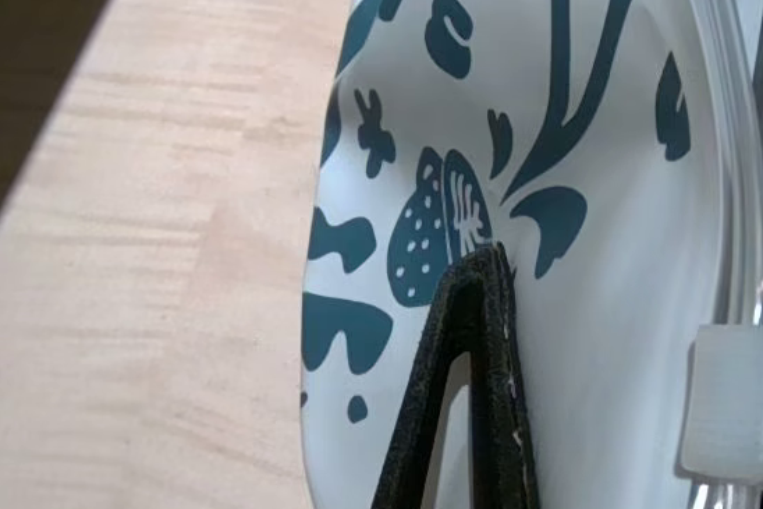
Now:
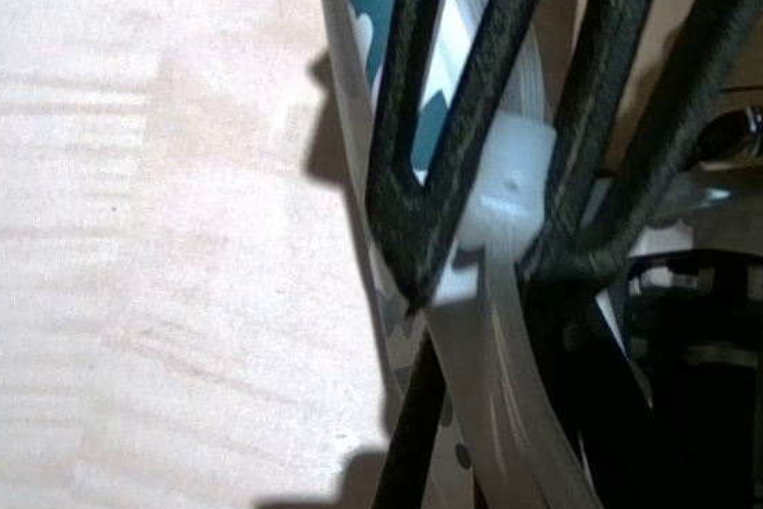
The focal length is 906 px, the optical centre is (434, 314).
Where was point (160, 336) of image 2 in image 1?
[191, 418]
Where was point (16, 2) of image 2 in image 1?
[106, 165]
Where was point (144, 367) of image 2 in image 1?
[173, 443]
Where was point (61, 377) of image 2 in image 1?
[101, 449]
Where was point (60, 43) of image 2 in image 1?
[136, 195]
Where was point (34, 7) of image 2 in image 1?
[119, 169]
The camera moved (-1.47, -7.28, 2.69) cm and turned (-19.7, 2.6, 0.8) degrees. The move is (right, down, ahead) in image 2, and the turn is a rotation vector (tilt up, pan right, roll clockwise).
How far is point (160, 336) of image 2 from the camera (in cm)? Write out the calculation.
Same point in image 1: (191, 418)
Lens distortion: small
Without the rotation = (191, 418) rotated by (19.7, -2.6, -0.8) degrees = (140, 105)
Shift in y = 105 - 336 = -231 px
Pixels from centre = 105 - 314 = -209 px
Depth = (focal length × move down - pixels from centre × move ahead) / shift = (906 × (-7.28) - (-209) × 2.69) / (-231) = (-6595.68 - (-562.21)) / (-231) = -6033.47 / (-231) = 26.1 cm
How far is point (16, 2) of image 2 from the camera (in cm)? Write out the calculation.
Same point in image 1: (106, 165)
Lens distortion: small
Without the rotation = (106, 165) rotated by (19.7, -2.6, -0.8) degrees = (7, -190)
Shift in y = -190 - 2 = -192 px
Pixels from centre = -190 - 314 = -504 px
Depth = (focal length × move down - pixels from centre × move ahead) / shift = (906 × (-7.28) - (-504) × 2.69) / (-192) = (-6595.68 - (-1355.76)) / (-192) = -5239.92 / (-192) = 27.3 cm
